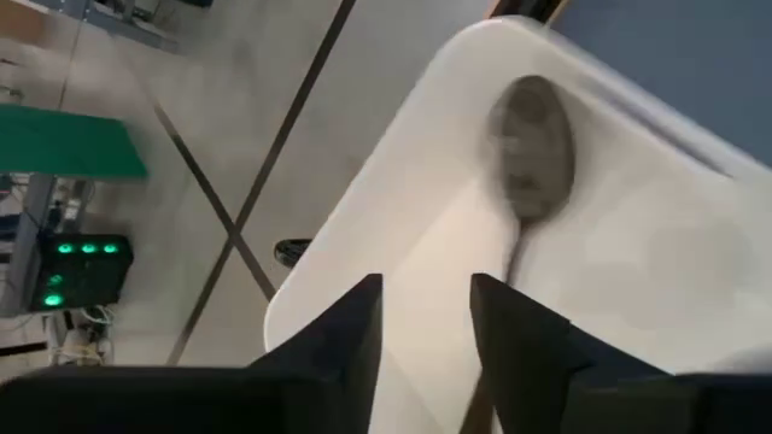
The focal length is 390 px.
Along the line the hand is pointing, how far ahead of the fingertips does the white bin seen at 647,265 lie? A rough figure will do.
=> Still 5 centimeters.
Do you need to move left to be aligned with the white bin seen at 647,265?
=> no
